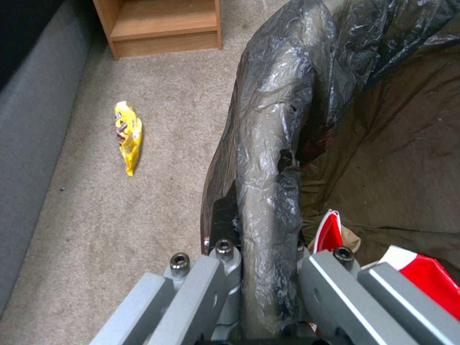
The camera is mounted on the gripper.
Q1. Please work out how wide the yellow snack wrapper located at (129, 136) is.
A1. 7.0 centimetres

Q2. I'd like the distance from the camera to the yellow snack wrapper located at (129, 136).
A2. 63.3 centimetres

